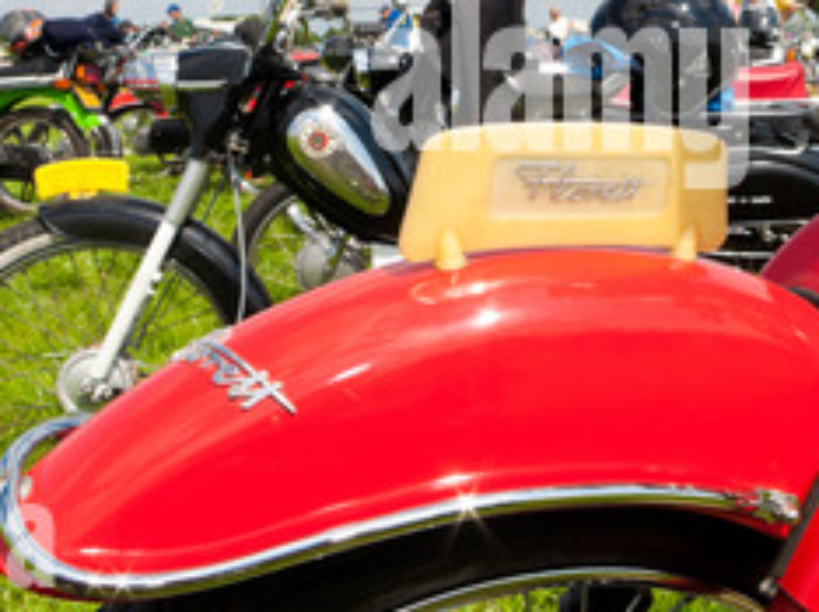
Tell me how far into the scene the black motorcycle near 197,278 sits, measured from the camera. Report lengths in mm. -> 2377 mm.
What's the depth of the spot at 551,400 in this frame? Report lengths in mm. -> The camera is 1017 mm from the spot at 551,400.
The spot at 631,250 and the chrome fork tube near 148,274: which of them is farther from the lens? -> The chrome fork tube near 148,274 is the more distant one.
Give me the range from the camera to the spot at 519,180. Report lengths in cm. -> It's about 108.5 cm away.
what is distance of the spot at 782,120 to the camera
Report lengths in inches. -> I'd estimate 121.6 in.
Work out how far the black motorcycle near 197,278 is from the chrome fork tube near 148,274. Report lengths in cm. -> Roughly 10.4 cm.
